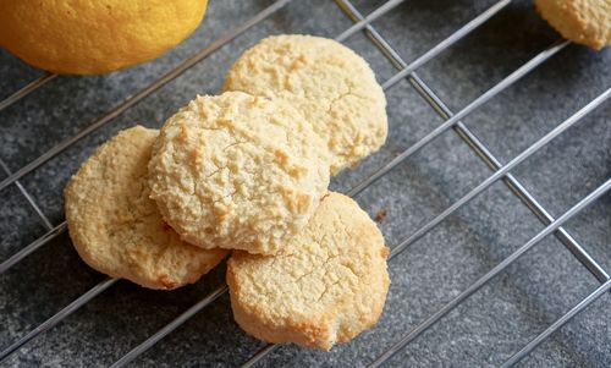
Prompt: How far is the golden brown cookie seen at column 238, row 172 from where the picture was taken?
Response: Around 377 mm

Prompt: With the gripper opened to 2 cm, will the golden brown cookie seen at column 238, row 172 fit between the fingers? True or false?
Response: False

